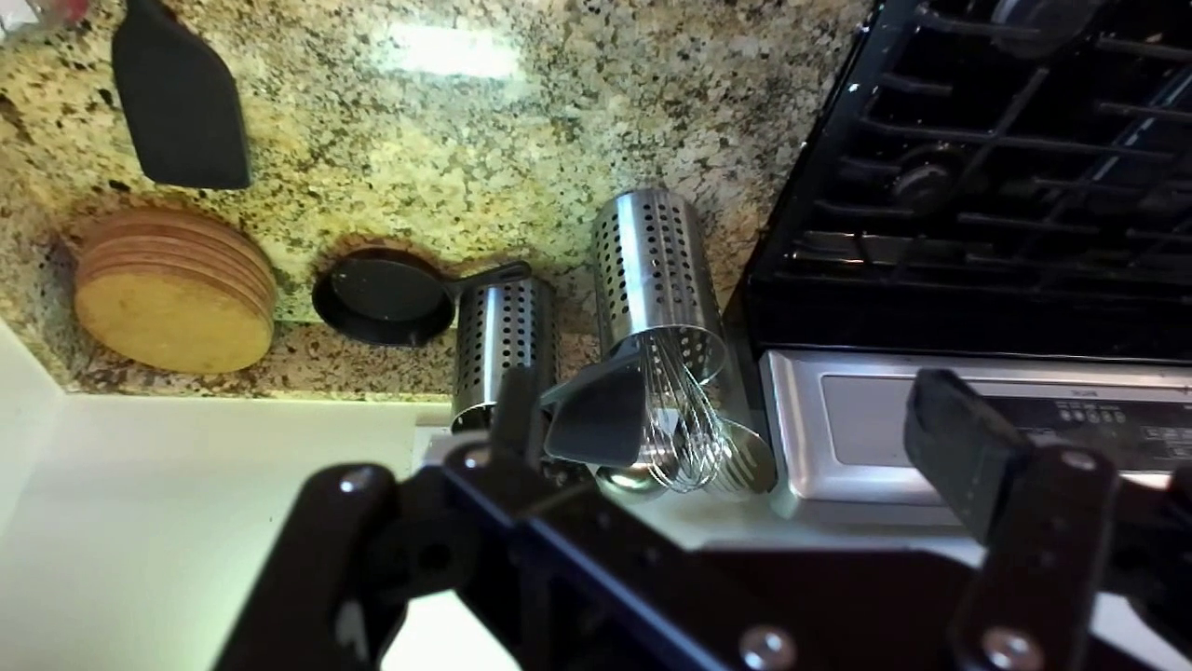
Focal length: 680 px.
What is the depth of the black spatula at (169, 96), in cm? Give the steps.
Real size ≈ 9.9 cm
Endpoints: (122, 105), (235, 84)
Size in the image = √((235 - 122)² + (105 - 84)²) = 115 px
Depth = focal length × real size / size in the image = 680 × 9.9 / 115 = 58.5 cm
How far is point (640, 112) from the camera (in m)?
0.63
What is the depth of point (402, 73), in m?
0.59
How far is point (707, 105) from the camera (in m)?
0.63
